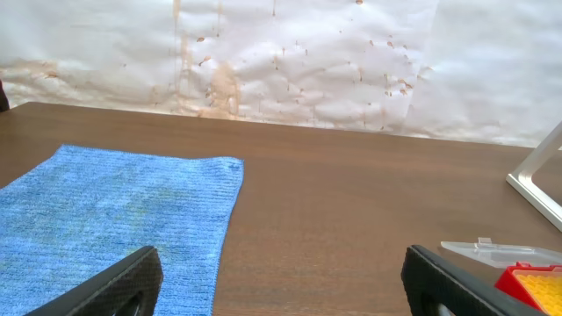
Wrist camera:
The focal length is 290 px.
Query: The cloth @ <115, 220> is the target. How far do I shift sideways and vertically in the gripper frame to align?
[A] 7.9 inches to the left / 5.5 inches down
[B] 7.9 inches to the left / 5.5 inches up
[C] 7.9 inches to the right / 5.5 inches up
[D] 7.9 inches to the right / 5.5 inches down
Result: [A] 7.9 inches to the left / 5.5 inches down
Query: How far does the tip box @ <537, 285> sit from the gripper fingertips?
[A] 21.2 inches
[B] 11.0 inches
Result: [B] 11.0 inches
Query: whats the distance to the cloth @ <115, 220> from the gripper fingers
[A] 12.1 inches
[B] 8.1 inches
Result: [A] 12.1 inches
